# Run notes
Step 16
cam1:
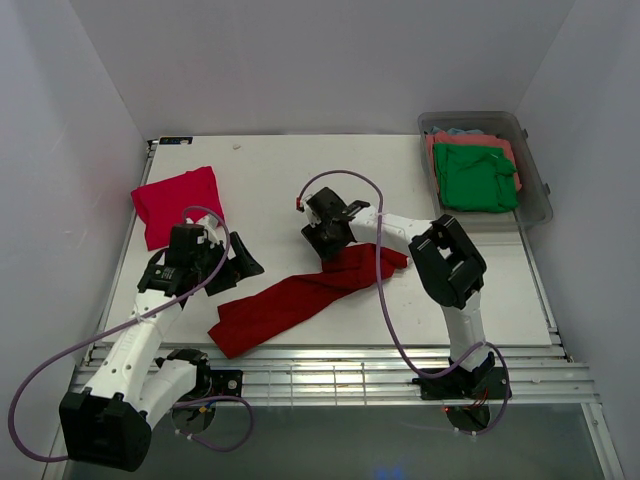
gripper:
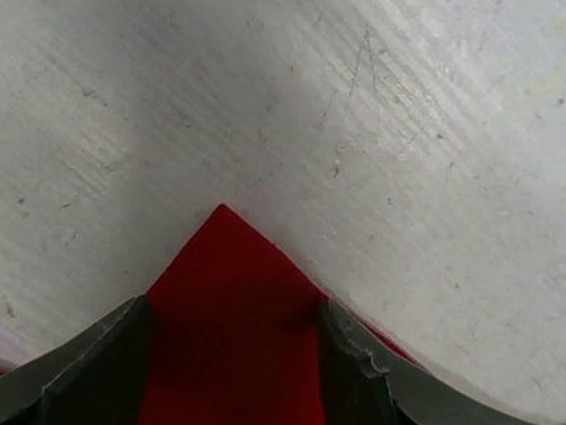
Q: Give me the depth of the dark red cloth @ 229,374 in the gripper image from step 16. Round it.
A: roughly 16 cm
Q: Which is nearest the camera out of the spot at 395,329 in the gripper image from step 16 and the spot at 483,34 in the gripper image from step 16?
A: the spot at 483,34 in the gripper image from step 16
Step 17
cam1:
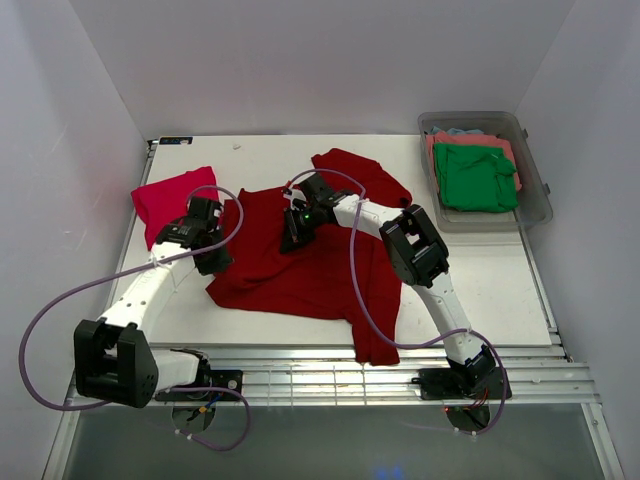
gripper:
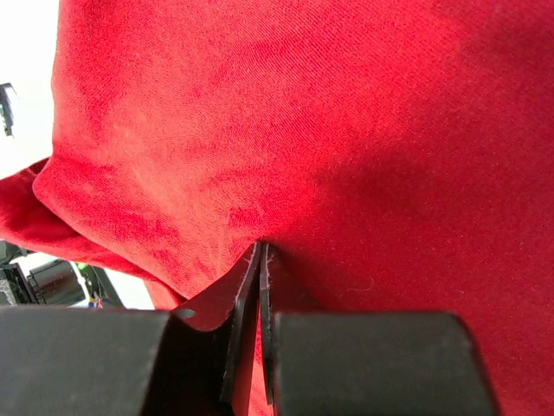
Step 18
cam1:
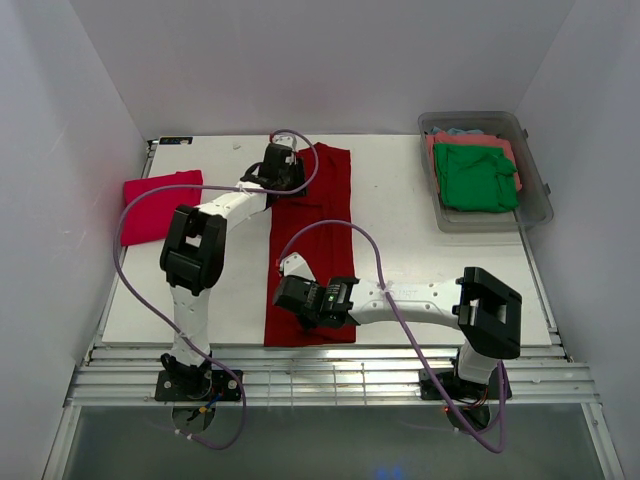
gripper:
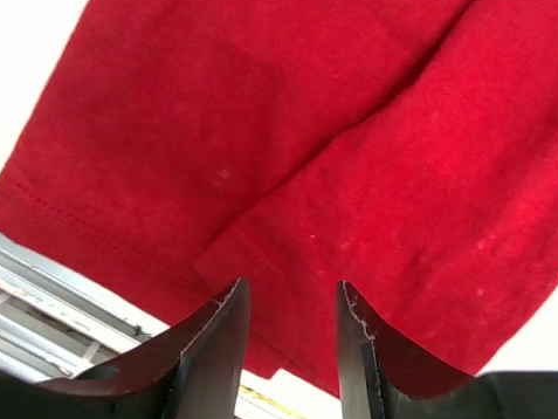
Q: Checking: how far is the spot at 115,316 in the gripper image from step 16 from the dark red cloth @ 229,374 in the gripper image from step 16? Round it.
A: roughly 5 cm
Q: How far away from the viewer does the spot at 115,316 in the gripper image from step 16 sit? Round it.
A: roughly 13 cm
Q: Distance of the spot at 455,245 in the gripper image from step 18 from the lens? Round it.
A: roughly 20 cm
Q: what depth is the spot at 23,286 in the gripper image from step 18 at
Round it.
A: roughly 22 cm
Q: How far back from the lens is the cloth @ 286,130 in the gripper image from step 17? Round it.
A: roughly 12 cm
